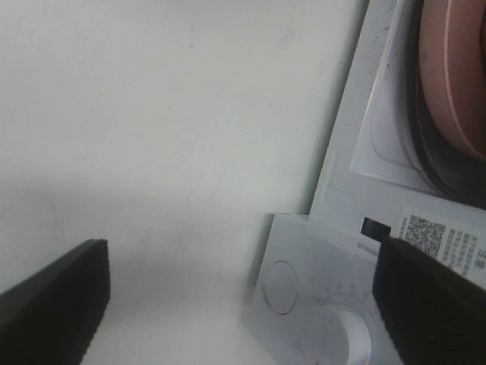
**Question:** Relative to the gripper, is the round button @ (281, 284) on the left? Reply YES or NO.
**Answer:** NO

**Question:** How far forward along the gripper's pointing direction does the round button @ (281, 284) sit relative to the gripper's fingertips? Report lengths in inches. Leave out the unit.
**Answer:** 5.2

